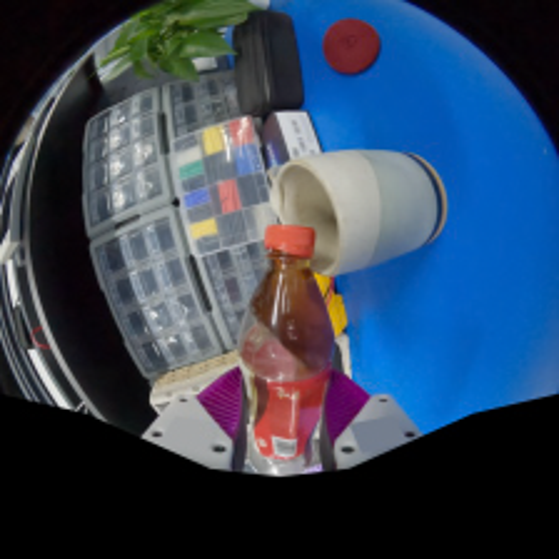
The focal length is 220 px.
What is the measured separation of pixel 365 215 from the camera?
0.302ft

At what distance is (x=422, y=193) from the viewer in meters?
0.107

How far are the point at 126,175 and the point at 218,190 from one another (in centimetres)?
18.2

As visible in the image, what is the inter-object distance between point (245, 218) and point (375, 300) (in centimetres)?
20.5

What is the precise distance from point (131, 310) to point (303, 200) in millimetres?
336

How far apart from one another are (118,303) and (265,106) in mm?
378

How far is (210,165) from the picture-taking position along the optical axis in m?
0.271

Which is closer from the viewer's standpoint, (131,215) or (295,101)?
(295,101)

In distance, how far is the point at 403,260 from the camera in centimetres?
18.5

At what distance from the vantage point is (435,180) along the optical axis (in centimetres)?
11.2

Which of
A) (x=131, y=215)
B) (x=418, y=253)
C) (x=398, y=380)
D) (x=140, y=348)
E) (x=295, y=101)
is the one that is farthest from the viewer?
(x=140, y=348)

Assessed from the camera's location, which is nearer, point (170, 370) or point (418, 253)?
point (418, 253)

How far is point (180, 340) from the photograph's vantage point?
13.64 inches

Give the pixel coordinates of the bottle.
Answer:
(290, 350)

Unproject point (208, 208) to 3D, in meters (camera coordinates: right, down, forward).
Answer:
(-0.103, -0.099, 0.287)

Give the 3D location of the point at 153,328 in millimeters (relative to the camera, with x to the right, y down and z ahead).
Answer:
(-222, 87, 327)

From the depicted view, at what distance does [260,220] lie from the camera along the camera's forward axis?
11.82 inches

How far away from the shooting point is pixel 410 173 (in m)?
0.105
